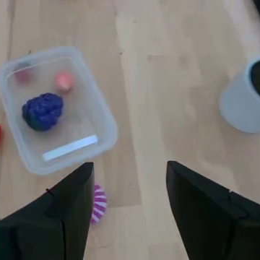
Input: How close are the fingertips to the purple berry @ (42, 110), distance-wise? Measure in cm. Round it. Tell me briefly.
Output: roughly 22 centimeters
